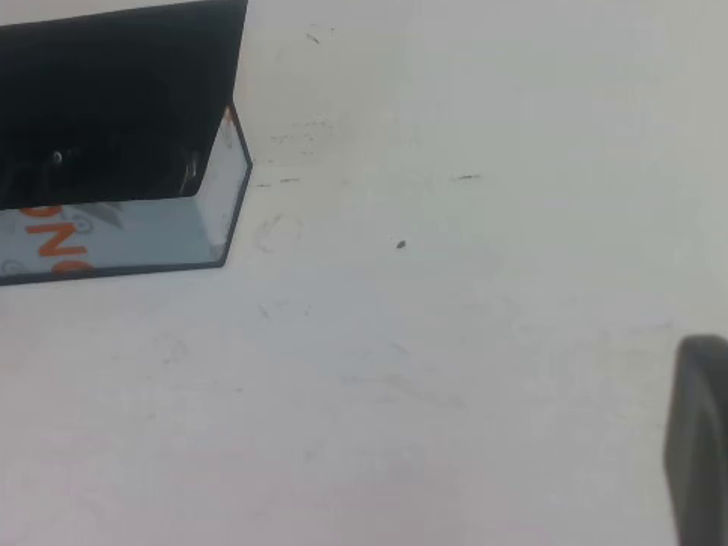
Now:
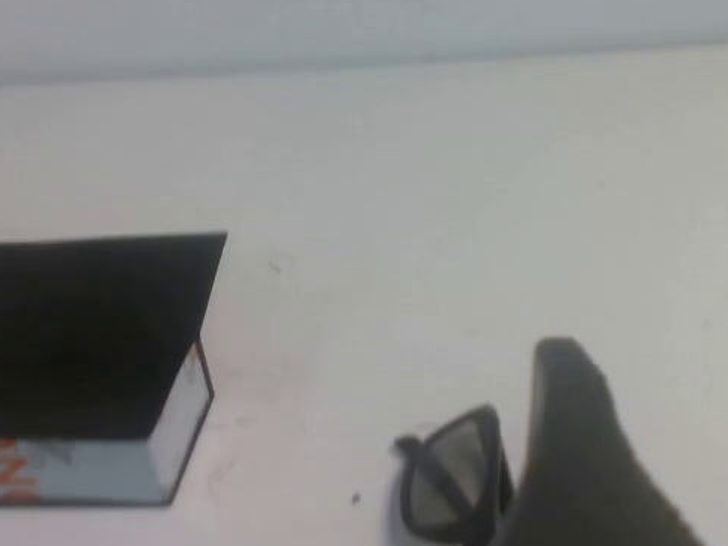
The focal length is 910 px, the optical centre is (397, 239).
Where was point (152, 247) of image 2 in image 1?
[177, 20]
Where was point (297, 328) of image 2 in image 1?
[333, 96]
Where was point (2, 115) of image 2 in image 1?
out of view
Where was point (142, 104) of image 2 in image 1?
out of view
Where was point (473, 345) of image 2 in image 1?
[515, 95]
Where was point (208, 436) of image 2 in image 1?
[252, 200]
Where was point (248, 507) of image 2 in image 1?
[297, 257]
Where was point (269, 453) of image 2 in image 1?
[314, 209]
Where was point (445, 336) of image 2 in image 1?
[486, 90]
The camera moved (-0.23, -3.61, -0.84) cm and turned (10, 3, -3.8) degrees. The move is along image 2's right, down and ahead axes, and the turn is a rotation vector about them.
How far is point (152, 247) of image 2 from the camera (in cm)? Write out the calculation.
In image 1: (177, 20)
Lens distortion: small
With the camera's turn undone = (177, 20) rotated by (-10, -3, 3.8) degrees = (142, 166)
Shift in y = 166 - 247 = -81 px
Pixels from centre = 166 - 239 = -73 px
Depth = (focal length * move down - pixels from centre * move ahead) / shift = (910 * (-3.61) - (-73) * (-0.84)) / (-81) = (-3285.1 - 61.32) / (-81) = -3346.42 / (-81) = 41.3 cm
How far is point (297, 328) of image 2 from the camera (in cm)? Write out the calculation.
In image 1: (333, 96)
Lens distortion: small
With the camera's turn undone = (333, 96) rotated by (-10, -3, 3.8) degrees = (290, 250)
Shift in y = 250 - 328 = -78 px
Pixels from centre = 250 - 239 = 11 px
Depth = (focal length * move down - pixels from centre * move ahead) / shift = (910 * (-3.61) - 11 * (-0.84)) / (-78) = (-3285.1 - (-9.24)) / (-78) = -3275.86 / (-78) = 42.0 cm
